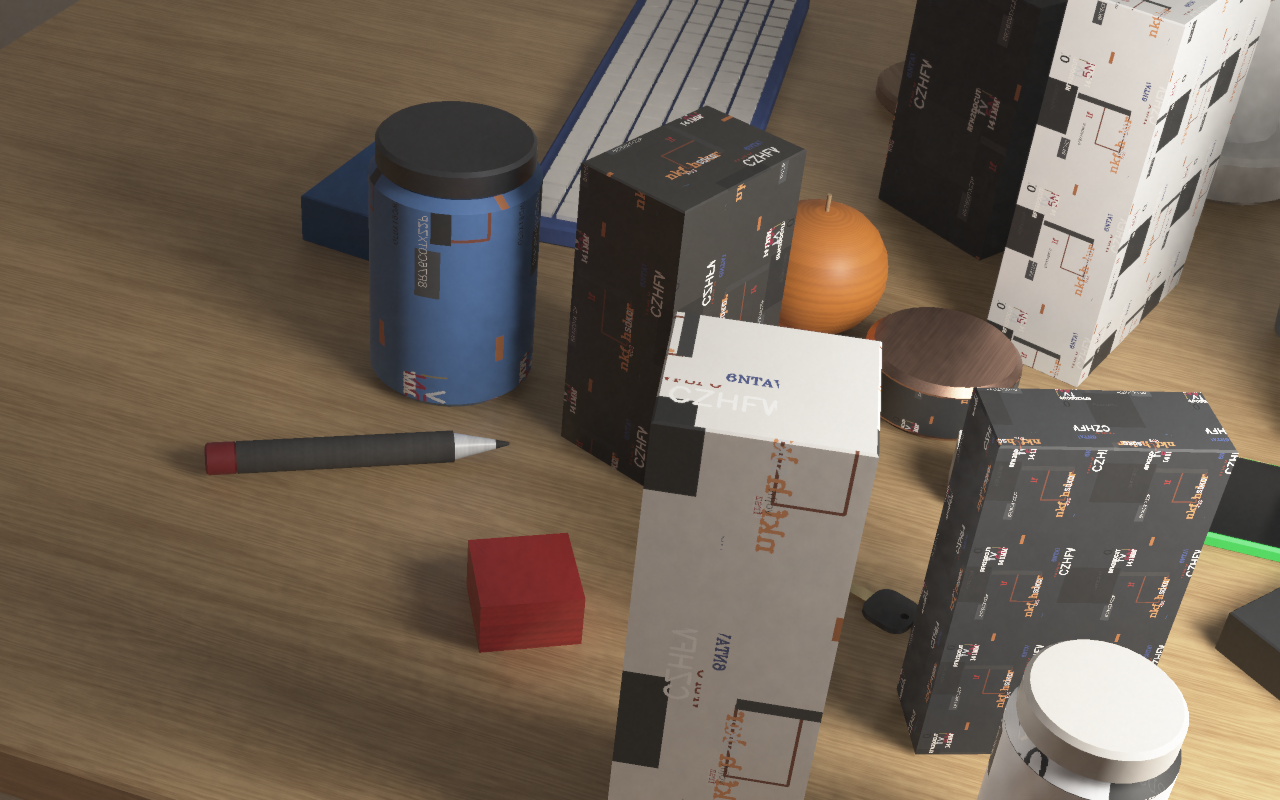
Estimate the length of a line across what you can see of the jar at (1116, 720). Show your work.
Real size: about 6.2 cm
Endpoints: (1001, 720), (1188, 720)
Size in pixels = 1188 - 1001 = 187 px
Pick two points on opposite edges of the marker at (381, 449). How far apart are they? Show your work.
Real size: about 14.7 cm
Endpoints: (205, 459), (508, 443)
Size in pixels = sqrt((508 - 205)^2 + (459 - 443)^2) = 303 px
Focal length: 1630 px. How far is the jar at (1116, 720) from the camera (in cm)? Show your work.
Depth = focal length * real size / size in pixels = 1630 * 6.2 / 187 = 54.0 cm
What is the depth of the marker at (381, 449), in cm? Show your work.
Depth = focal length * real size / size in pixels = 1630 * 14.7 / 303 = 79.1 cm
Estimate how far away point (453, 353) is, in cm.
82.9
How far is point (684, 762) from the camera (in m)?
0.588
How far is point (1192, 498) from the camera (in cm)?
61.3
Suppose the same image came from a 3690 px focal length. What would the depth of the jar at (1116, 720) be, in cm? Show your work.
Depth = focal length * real size / size in pixels = 3690 * 6.2 / 187 = 122.3 cm
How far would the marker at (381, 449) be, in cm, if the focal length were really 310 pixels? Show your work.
Depth = focal length * real size / size in pixels = 310 * 14.7 / 303 = 15.0 cm
